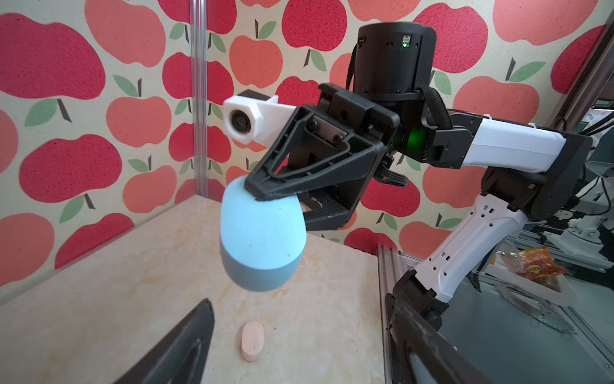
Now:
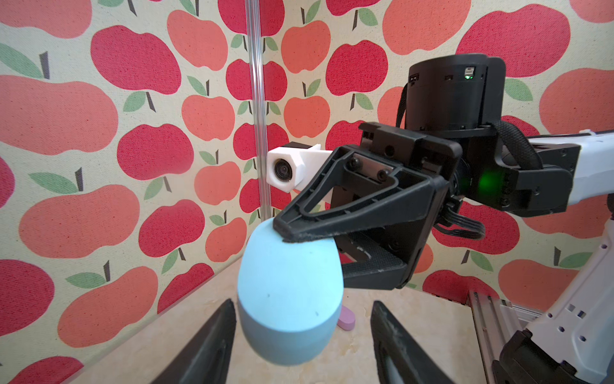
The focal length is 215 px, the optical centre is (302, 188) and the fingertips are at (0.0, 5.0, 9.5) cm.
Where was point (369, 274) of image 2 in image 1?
[321, 219]
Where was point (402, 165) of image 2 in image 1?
[354, 131]
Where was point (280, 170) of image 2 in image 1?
[238, 122]
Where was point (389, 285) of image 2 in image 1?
[335, 227]
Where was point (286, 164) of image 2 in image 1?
[244, 116]
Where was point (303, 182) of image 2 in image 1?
[260, 136]
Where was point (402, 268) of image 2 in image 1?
[345, 214]
